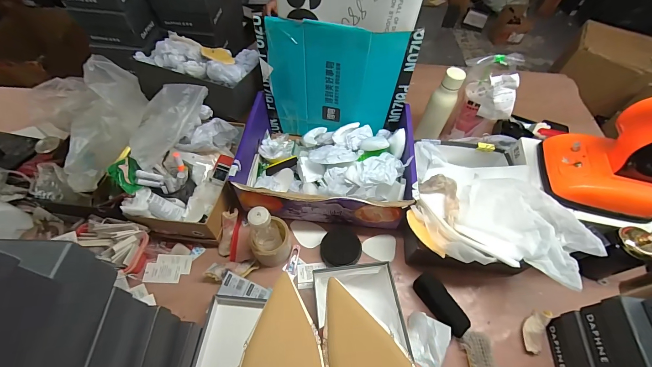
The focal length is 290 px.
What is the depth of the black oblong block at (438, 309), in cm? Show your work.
Endpoints: (419, 275), (464, 333)
True size ≈ 15.4 cm
Apparent size = √((464 − 419)² + (333 − 275)²) = 73 px
Depth = focal length × true size ÷ apparent size = 290 × 15.4 ÷ 73 = 61.2 cm
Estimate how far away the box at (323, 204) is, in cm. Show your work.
Endpoints: (229, 170), (416, 170)
True size ≈ 46.7 cm
Apparent size = 416 − 229 = 187 px
Depth = focal length × true size ÷ apparent size = 290 × 46.7 ÷ 187 = 72.4 cm
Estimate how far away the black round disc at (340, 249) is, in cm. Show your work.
Endpoints: (319, 247), (361, 247)
True size ≈ 9.7 cm
Apparent size = 361 − 319 = 42 px
Depth = focal length × true size ÷ apparent size = 290 × 9.7 ÷ 42 = 67.0 cm
